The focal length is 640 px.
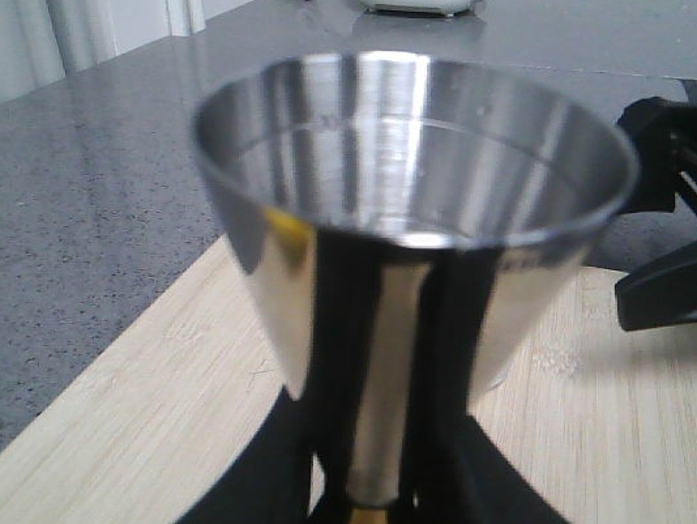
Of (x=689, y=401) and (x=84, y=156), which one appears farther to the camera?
(x=84, y=156)

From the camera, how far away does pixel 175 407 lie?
0.840 ft

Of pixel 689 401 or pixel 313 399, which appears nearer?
pixel 313 399

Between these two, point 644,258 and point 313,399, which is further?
point 644,258

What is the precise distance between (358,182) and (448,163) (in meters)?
0.01

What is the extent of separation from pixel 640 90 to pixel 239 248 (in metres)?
0.71

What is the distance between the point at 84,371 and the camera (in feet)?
0.90

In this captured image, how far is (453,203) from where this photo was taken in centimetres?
10.7

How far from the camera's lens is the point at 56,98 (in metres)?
0.63

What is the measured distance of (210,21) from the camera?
0.93 metres

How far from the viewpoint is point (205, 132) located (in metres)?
0.08

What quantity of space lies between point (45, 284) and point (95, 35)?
0.47 meters

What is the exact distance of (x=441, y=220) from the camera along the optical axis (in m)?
0.11

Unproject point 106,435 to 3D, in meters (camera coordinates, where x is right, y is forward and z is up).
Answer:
(-0.089, 0.244, -0.064)

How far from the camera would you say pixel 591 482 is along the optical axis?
0.22 m

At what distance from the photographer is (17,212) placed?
43.2 centimetres

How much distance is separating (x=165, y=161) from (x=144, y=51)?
337 millimetres

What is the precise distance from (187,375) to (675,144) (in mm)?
237

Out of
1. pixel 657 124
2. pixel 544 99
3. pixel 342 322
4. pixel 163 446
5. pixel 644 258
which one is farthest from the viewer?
pixel 644 258

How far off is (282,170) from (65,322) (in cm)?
27.3

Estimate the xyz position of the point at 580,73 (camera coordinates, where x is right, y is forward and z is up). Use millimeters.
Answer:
(267, 733, 217)

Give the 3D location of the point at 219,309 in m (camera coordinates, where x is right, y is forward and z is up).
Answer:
(-0.061, 0.311, -0.022)

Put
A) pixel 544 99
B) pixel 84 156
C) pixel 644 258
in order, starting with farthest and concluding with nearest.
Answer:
pixel 84 156 → pixel 644 258 → pixel 544 99
